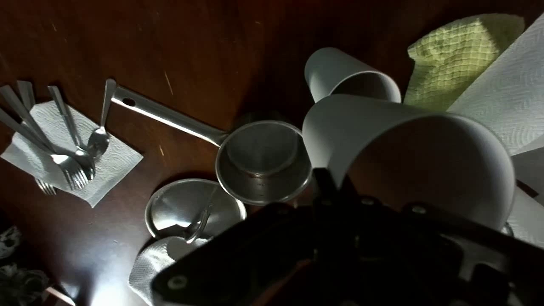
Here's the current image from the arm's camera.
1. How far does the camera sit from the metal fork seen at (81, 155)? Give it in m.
0.517
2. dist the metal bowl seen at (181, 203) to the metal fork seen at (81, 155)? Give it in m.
0.186
